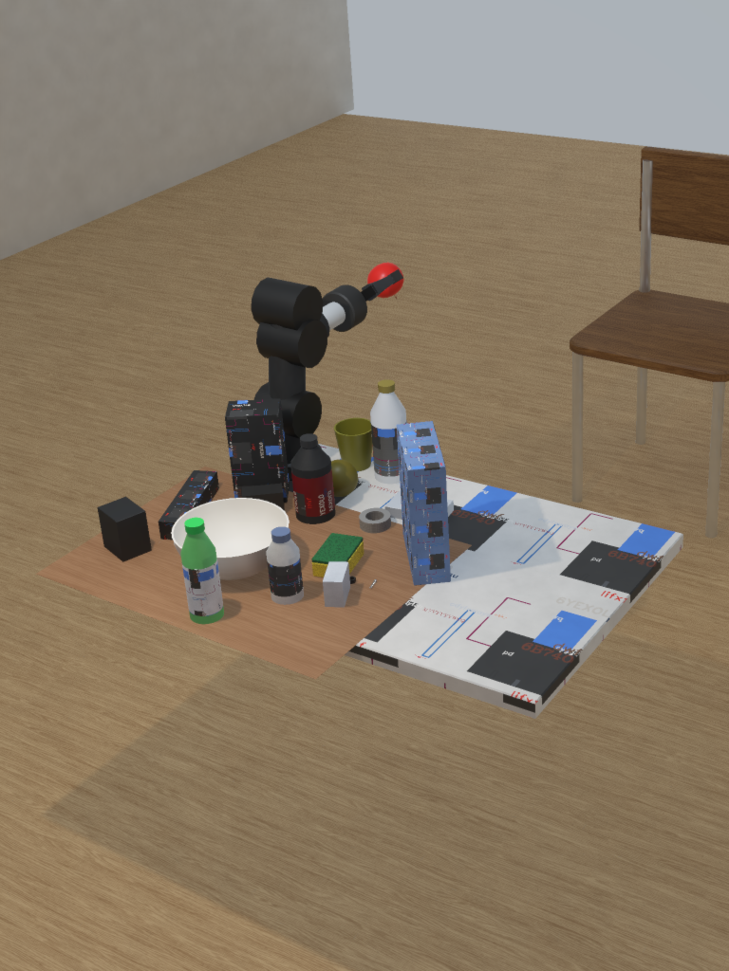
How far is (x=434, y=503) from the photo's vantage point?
2.302m

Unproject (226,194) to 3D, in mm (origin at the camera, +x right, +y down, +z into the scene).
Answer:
(-608, -1280, 6529)

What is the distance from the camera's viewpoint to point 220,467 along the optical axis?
425.3 centimetres

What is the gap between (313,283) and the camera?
5.505 meters

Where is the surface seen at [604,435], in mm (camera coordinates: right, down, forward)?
(690, -143, 4273)

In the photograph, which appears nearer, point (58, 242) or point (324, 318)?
point (324, 318)

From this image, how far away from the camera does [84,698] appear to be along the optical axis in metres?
3.318

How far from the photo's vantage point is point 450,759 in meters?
3.050

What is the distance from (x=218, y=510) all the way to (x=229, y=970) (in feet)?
2.651

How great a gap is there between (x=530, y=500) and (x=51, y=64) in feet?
13.363

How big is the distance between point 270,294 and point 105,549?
527 mm

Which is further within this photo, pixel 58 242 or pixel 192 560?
pixel 58 242

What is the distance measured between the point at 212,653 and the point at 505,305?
2194mm

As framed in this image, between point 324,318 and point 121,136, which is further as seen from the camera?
point 121,136

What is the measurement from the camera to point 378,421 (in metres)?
2.621

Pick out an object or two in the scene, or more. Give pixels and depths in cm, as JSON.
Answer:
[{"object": "sponge", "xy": [338, 553], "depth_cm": 241.0}]

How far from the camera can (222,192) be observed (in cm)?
656.9

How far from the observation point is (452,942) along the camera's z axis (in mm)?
2612
